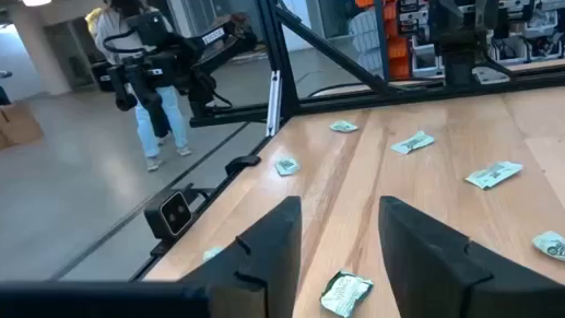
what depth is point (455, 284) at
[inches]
2.4
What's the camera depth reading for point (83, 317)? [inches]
1.5
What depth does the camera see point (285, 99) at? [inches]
30.5
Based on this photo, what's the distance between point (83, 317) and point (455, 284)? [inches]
2.2
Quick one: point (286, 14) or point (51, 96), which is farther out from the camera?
point (51, 96)
